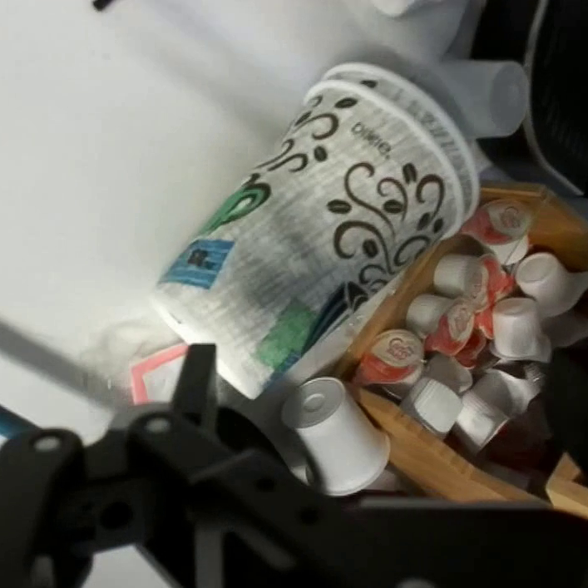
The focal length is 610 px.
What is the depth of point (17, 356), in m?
0.230
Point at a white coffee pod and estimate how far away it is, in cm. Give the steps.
Pixel: (348, 446)
Opposite edges: (293, 391), (371, 482)
Size in the image = √((371 - 293)² + (482 - 391)²) = 120 px
Physical size ≈ 6.1 cm
Distance = focal length · physical size / size in the image = 610 · 6.1 / 120 = 31.0 cm
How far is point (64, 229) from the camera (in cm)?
23.0
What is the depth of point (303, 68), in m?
0.284
